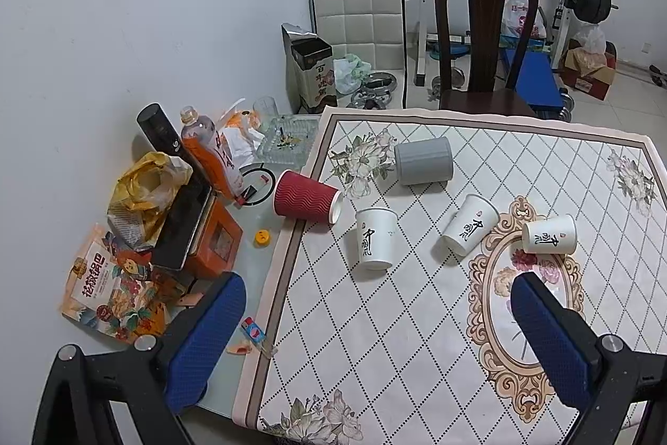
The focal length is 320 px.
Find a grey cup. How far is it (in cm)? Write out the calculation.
Location: (421, 161)
Opposite edges: (395, 165), (453, 157)
Apparent size = sqrt((453 - 395)**2 + (165 - 157)**2) = 59 px
Real size ~ 10.7 cm
Distance from the camera = focal length * real size / apparent size = 320 * 10.7 / 59 = 58.0 cm
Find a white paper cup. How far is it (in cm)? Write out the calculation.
Location: (477, 215)
Opposite edges: (447, 245), (489, 202)
Apparent size = sqrt((489 - 447)**2 + (245 - 202)**2) = 60 px
Real size ~ 10.1 cm
Distance from the camera = focal length * real size / apparent size = 320 * 10.1 / 60 = 53.9 cm
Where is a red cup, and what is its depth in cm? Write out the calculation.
Location: (301, 196)
Opposite edges: (303, 219), (312, 179)
Apparent size = sqrt((312 - 303)**2 + (219 - 179)**2) = 41 px
Real size ~ 7.2 cm
Distance from the camera = focal length * real size / apparent size = 320 * 7.2 / 41 = 56.2 cm
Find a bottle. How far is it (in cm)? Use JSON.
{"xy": [202, 139], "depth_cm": 52.0}
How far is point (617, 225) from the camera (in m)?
0.537
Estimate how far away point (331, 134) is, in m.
0.748
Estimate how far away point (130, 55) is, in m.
0.441
